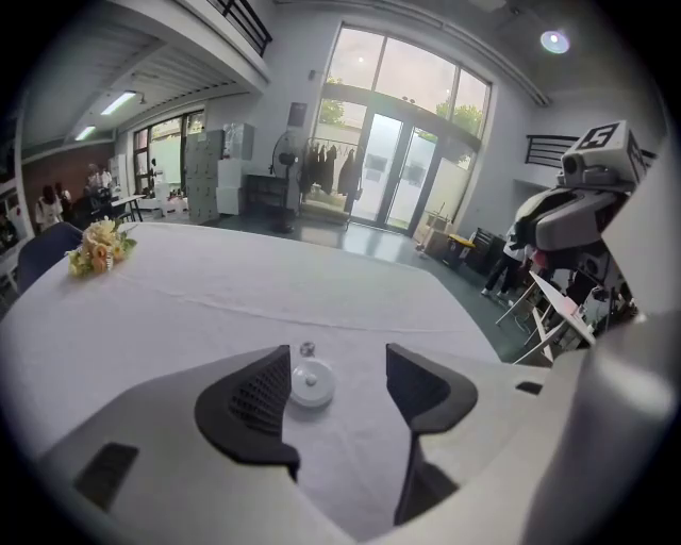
The range from the camera to the tape measure seen at (312, 381) is 0.14 m.
The surface at (204, 325) has a depth from the camera of 0.16 m.
The distance from the camera to the surface at (213, 143) comes out to 2.12 m.
The tape measure seen at (312, 381) and the surface at (204, 325) are 0.15 m apart.
The range from the camera to the surface at (236, 182) is 2.54 m.
From the lens, the surface at (243, 154) is about 2.45 m away.
